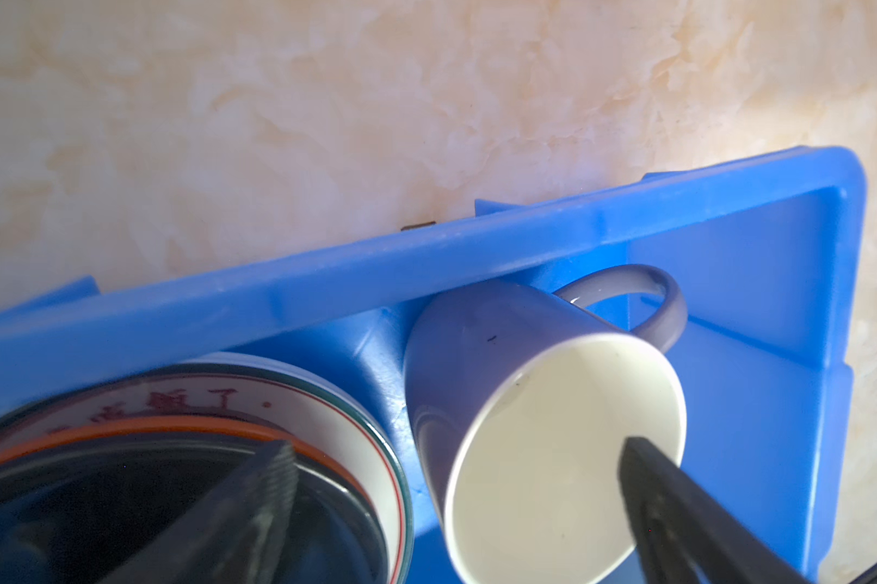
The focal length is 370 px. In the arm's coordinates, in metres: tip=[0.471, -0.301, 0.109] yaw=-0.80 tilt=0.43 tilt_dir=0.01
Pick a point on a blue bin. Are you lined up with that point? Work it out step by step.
Blue bin: at (321, 283)
Going straight down, the gripper lands at: (400, 358)
Offset right in the picture ≈ -0.028 m
Offset up in the picture ≈ 0.048 m
Picture right, in the arm's axes = (cos(yaw), sin(yaw)) = (cos(-0.80), sin(-0.80)) = (0.697, -0.717)
Picture up, in the arm's axes = (-sin(yaw), cos(yaw)) = (0.717, 0.697)
Move = offset right * picture right + offset up * picture up = -0.028 * (0.697, -0.717) + 0.048 * (0.717, 0.697) = (0.015, 0.054) m
New position = tip + move = (0.471, -0.301) + (0.015, 0.054) = (0.486, -0.247) m
Distance to move = sqrt(0.015^2 + 0.054^2) = 0.056 m
Lined up (within 0.02 m)? 0.056 >= 0.02, so no
